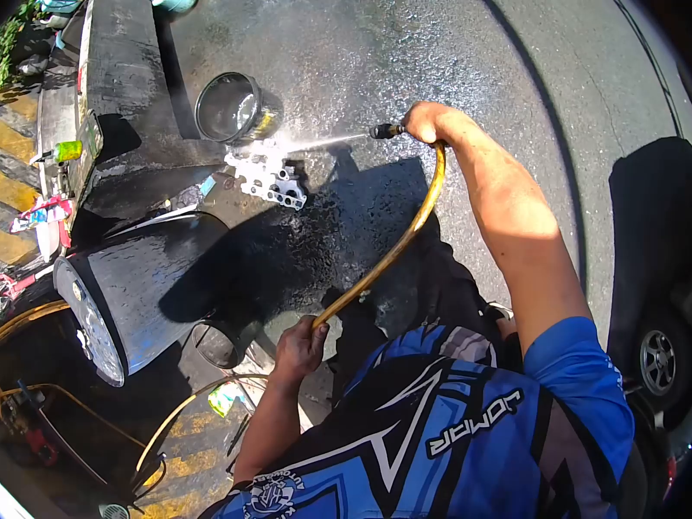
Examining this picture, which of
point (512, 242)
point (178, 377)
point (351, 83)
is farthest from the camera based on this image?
point (178, 377)

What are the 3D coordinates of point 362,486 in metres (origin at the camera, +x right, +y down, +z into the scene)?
(0.018, 0.184, 0.158)

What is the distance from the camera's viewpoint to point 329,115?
1133 millimetres

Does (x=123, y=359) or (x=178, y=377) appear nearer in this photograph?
(x=123, y=359)

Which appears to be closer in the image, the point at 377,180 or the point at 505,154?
the point at 505,154

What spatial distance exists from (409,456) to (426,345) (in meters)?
0.347

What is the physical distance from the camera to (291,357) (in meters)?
0.430

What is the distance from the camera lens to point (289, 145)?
1.139m

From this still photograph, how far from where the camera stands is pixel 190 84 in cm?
119.5

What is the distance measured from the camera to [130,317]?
0.678 meters

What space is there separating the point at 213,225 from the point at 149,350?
0.812m

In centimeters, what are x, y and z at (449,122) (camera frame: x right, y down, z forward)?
(14.4, -18.8, 31.1)

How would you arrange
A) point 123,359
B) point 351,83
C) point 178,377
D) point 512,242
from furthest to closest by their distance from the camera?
point 178,377
point 351,83
point 123,359
point 512,242

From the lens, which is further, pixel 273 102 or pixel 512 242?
pixel 273 102

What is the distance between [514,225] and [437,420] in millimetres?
215

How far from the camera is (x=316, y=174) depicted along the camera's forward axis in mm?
1230

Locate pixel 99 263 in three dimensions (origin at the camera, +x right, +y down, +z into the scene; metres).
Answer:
(-0.854, 0.001, 0.628)

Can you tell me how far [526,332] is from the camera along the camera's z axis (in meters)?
0.212

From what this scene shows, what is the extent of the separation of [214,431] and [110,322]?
1.472 meters

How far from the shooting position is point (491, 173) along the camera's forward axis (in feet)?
0.897

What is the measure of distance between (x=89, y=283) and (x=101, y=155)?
0.444 metres

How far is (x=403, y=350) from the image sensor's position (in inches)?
20.47

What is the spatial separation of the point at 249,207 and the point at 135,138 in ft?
2.399
